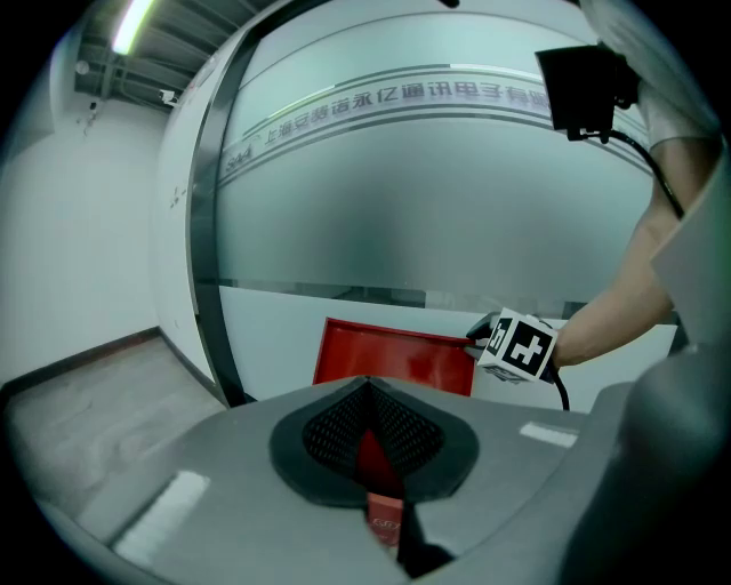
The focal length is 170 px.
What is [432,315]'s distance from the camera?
1.183 ft

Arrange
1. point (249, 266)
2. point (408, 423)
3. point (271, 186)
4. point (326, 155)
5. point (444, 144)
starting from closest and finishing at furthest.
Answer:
point (408, 423) < point (444, 144) < point (326, 155) < point (271, 186) < point (249, 266)

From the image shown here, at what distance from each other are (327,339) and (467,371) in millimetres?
348

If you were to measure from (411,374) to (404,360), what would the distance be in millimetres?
35

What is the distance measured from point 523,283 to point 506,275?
44 millimetres

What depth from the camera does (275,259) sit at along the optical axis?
49.3cm

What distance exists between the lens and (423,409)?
66 millimetres

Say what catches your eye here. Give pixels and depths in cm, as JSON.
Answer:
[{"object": "lid", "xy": [394, 360], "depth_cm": 38.3}, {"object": "dark metal post", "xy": [211, 230], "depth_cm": 59.3}]

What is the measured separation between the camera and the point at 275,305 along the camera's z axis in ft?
1.721

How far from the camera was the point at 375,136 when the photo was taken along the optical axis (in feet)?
1.078

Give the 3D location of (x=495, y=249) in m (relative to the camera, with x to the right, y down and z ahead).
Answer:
(0.264, -0.082, 0.293)

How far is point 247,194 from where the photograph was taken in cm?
49.9

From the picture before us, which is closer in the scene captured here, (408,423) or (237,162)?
(408,423)

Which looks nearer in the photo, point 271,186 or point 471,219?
point 471,219

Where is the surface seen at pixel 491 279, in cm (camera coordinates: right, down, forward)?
(26.1, -2.3, 30.5)

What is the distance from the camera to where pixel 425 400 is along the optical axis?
0.074 metres

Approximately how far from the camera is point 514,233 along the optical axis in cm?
27.3

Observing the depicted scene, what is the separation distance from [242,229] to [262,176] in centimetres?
19.9
